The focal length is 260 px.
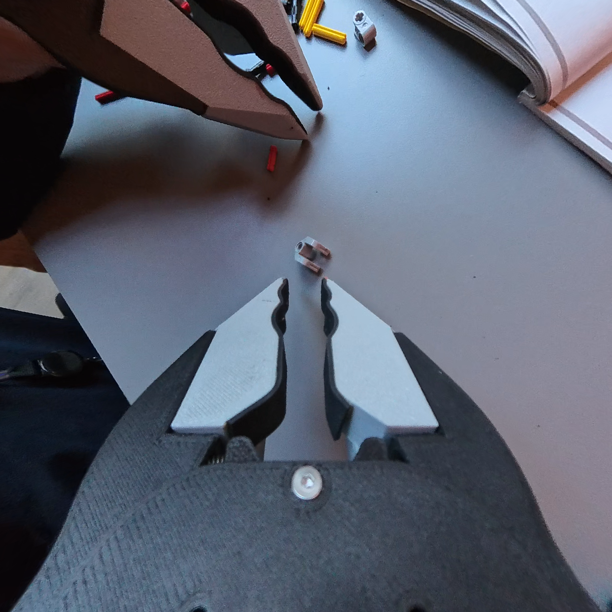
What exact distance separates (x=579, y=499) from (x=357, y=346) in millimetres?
148

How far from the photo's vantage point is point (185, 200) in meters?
0.19

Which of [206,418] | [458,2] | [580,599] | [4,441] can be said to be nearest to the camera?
[580,599]

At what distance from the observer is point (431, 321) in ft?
0.48

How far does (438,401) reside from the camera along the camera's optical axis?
0.231ft

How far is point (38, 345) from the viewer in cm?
24.4

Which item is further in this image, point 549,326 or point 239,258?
point 239,258

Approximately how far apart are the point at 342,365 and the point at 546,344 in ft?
0.40

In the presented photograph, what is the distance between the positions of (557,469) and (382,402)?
0.441 feet

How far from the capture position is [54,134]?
0.20m

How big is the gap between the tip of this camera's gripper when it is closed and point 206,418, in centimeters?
10.0

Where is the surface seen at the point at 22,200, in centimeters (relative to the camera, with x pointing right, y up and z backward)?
(-24.7, 9.2, -22.4)

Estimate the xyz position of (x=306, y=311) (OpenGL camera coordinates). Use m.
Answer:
(0.001, -0.003, -0.167)

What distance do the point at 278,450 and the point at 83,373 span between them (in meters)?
0.22

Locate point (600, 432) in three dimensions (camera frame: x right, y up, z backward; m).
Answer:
(0.142, -0.061, -0.124)

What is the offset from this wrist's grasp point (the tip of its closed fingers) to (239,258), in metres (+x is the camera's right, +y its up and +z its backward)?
(-0.046, 0.019, -0.027)

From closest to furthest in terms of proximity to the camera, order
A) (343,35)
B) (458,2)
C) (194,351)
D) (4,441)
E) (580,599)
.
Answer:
(580,599) → (194,351) → (458,2) → (343,35) → (4,441)

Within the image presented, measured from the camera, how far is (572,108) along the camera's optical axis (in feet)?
0.40

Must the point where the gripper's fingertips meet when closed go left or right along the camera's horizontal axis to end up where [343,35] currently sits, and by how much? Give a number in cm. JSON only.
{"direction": "right", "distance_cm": 2.3}

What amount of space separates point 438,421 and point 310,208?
140 mm

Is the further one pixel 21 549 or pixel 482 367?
pixel 21 549

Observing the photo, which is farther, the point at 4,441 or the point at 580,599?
the point at 4,441

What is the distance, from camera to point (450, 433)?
63 mm

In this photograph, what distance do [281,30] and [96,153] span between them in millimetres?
191

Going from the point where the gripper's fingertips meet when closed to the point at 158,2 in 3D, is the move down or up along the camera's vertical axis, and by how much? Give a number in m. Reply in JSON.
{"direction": "up", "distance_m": 0.103}

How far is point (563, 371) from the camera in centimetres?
12.8

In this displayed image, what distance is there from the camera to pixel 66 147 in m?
0.23
